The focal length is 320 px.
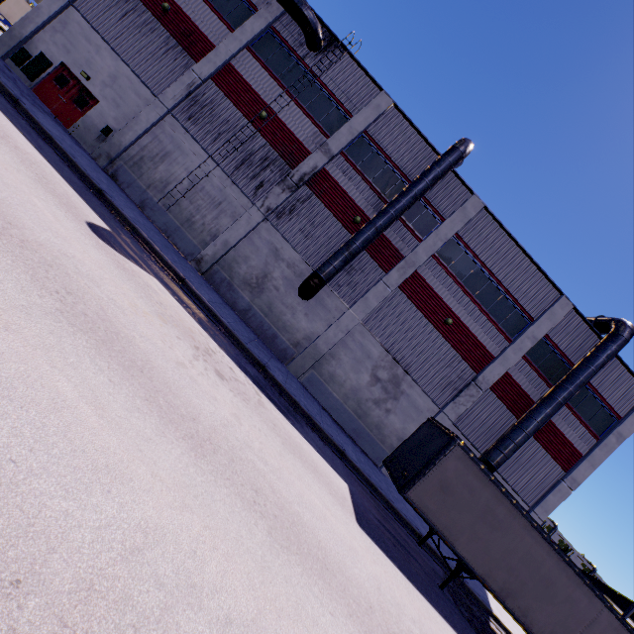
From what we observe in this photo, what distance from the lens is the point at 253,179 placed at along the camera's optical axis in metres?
18.2

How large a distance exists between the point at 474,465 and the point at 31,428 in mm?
12137

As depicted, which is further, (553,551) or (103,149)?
(103,149)

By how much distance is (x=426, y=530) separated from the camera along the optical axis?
15.6 metres

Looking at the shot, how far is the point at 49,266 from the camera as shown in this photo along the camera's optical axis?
19.3 ft

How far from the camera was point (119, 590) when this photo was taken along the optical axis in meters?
2.80

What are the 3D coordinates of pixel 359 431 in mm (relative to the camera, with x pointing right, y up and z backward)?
(2440, -6632, -18375)

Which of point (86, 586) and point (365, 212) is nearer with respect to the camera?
point (86, 586)

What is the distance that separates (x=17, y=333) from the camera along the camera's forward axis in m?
4.05

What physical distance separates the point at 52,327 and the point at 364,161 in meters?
18.0

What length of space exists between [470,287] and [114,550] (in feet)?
64.7

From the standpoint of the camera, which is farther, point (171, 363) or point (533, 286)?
point (533, 286)

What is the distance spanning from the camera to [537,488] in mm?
18844

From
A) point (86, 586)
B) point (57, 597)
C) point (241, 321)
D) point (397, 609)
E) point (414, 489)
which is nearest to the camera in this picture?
point (57, 597)

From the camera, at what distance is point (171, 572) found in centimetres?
333

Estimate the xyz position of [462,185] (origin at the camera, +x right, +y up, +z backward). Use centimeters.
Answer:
(858, 776, -1873)

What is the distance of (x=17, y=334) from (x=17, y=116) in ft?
44.8

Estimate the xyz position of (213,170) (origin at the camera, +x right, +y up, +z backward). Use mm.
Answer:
(-5899, 8326, -18062)

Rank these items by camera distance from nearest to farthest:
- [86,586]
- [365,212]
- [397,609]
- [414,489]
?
[86,586] < [397,609] < [414,489] < [365,212]

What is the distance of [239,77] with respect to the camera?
18156mm

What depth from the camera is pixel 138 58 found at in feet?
58.7

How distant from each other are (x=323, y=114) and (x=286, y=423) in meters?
17.3

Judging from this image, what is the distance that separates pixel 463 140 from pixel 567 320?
12.2 m
